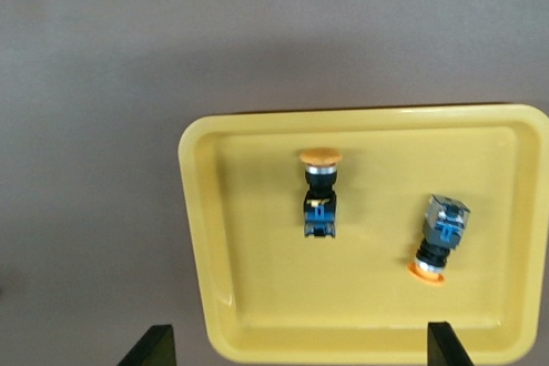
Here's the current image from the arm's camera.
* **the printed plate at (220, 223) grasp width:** Not in this picture.
